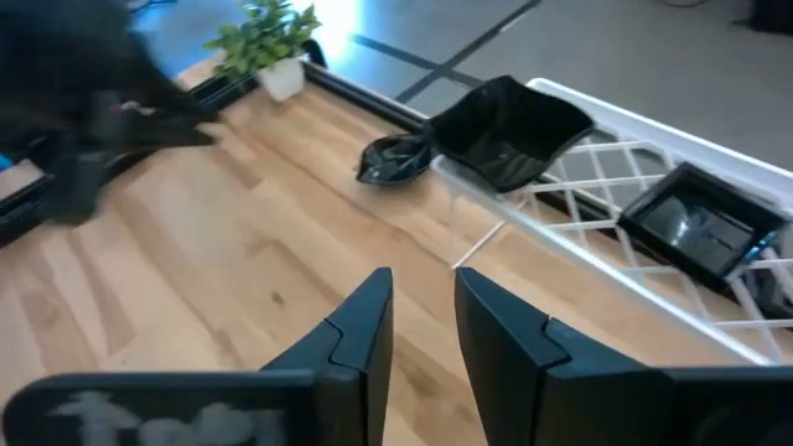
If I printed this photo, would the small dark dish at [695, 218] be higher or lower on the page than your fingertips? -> Higher.
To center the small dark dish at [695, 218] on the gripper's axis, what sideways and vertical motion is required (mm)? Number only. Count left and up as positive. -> [-166, -26]
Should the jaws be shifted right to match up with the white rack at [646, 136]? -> Yep.
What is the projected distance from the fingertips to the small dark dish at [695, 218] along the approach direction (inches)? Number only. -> 4.9
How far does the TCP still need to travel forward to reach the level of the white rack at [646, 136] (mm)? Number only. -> 203
